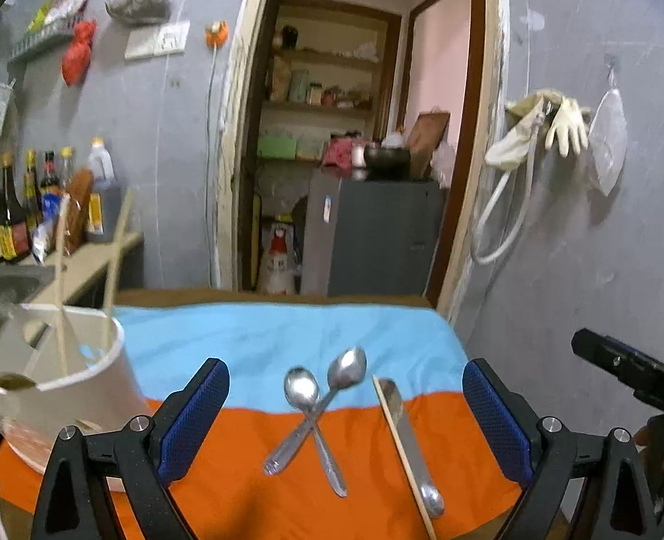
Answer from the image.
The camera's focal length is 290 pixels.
Work out which of the surface at [358, 521] and the surface at [127, 415] is closer to the camera.
[A] the surface at [358, 521] [B] the surface at [127, 415]
[B] the surface at [127, 415]
Find out if the surface at [284, 216] is farther than 130 inches from the camera
[A] Yes [B] No
[B] No
Depth of the surface at [132, 189] from the viewer?
[A] 24 inches [B] 49 inches [C] 11 inches [D] 5 inches
[A] 24 inches
Tell me the depth offset from the surface at [565, 124] to the surface at [479, 177].
[A] 19 inches [B] 12 inches
[B] 12 inches
